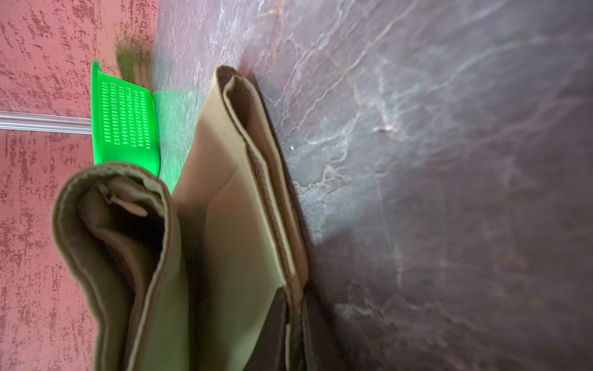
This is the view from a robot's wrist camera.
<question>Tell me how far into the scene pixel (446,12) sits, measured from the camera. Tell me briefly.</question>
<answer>Approximately 2.0 inches.</answer>
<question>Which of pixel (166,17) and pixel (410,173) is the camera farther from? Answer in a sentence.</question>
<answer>I'd go with pixel (166,17).</answer>
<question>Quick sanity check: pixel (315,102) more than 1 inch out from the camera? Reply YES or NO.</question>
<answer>YES</answer>
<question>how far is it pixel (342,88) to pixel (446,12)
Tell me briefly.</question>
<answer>Somewhere around 1.3 inches.</answer>
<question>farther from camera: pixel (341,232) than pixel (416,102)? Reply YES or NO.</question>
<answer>YES</answer>
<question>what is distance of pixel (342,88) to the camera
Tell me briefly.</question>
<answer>Approximately 3.0 inches.</answer>
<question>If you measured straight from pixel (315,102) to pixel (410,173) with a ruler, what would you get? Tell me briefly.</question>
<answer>About 1.9 inches apart.</answer>
